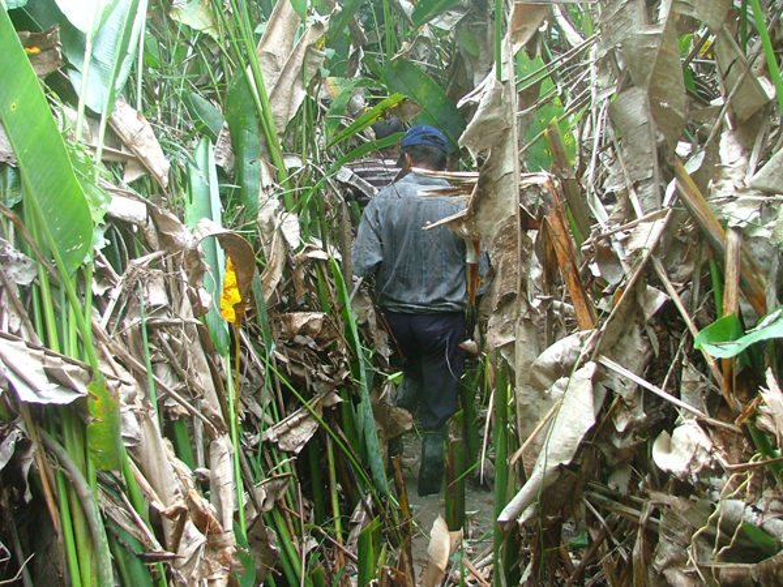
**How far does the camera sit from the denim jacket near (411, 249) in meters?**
4.96 m.

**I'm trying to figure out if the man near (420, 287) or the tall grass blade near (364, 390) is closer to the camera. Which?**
The tall grass blade.

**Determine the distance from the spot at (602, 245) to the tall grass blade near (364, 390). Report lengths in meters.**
1.21 m.

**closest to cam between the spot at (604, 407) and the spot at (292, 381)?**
The spot at (604, 407).

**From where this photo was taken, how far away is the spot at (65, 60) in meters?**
3.35 m.

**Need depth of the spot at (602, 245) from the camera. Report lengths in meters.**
3.25 m.

